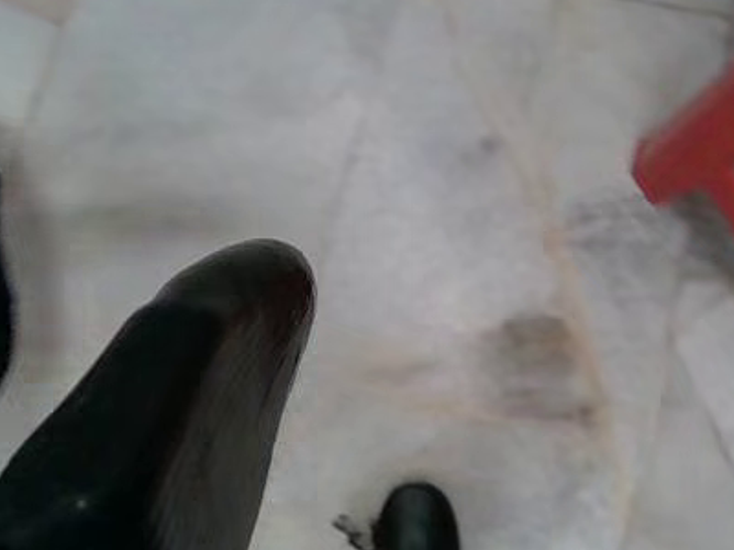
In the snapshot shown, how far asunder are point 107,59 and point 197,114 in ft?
0.343

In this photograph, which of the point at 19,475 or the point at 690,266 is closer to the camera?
the point at 19,475

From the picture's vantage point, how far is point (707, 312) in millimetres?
620

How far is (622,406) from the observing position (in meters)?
0.597

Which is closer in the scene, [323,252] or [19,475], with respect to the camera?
[19,475]

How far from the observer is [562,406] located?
606 millimetres

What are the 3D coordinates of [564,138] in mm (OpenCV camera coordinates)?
(179, -124, 656)

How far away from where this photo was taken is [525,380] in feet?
2.028

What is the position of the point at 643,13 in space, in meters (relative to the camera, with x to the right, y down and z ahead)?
(0.255, -0.241, 0.659)

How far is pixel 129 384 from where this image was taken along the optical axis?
0.217ft

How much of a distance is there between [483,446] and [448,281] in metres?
0.147

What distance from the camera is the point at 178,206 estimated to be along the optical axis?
69.5cm

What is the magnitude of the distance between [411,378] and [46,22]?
485 millimetres

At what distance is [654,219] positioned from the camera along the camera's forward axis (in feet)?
2.090

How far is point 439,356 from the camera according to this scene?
2.144 ft

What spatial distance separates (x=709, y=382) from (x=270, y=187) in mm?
419

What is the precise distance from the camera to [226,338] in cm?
7.3

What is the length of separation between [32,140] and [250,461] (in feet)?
2.364

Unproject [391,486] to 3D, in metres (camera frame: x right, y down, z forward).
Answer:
(0.022, 0.177, 0.616)

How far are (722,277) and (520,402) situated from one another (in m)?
0.213
